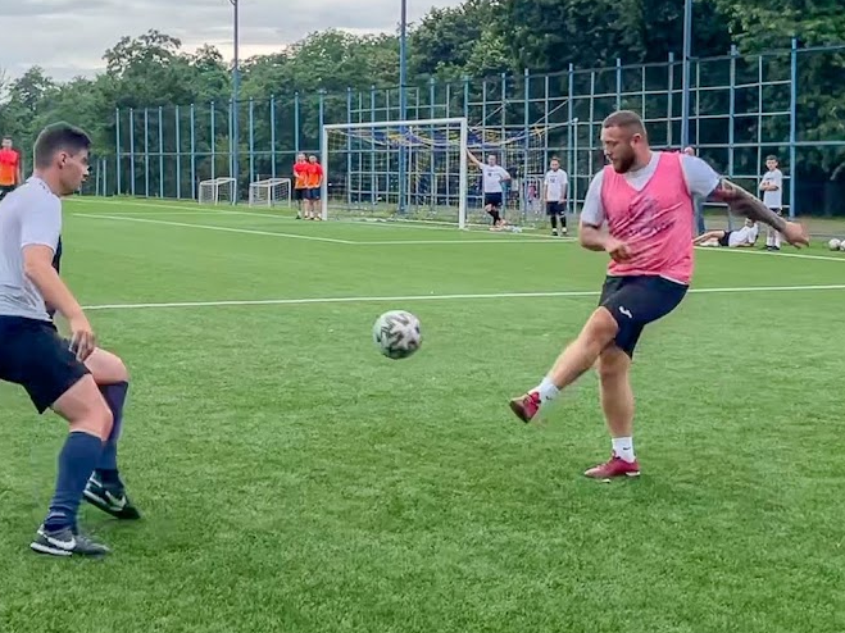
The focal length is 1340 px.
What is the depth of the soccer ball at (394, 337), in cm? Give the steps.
Opposite edges: (373, 334), (421, 334)
Real size ≈ 29.2 cm
Apparent size = 421 - 373 = 48 px
Distance from the camera = focal length · real size / apparent size = 1340 · 29.2 / 48 = 815.2 cm
